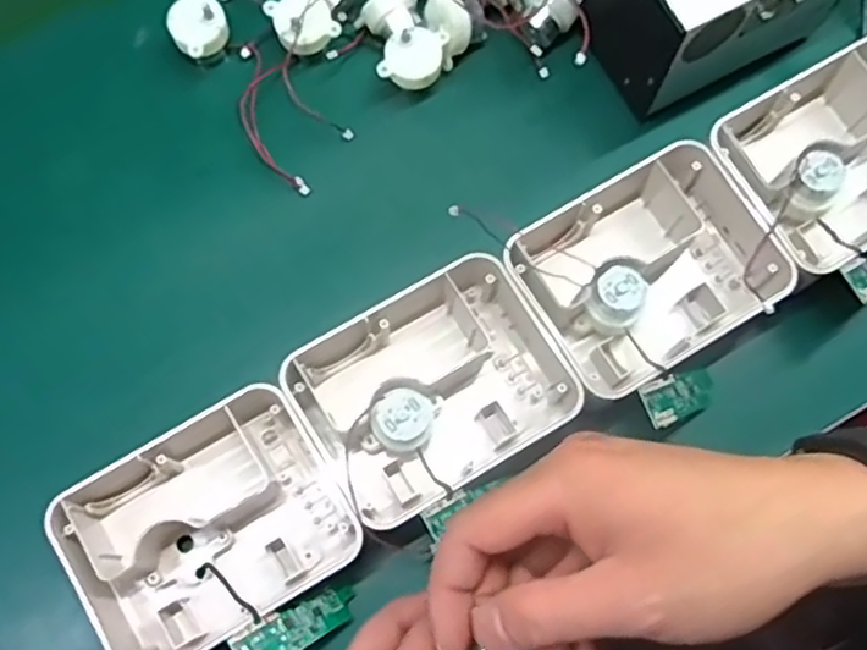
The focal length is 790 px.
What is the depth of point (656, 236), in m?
0.397
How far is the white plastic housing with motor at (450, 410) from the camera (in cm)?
40.6
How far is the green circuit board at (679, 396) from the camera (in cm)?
40.5
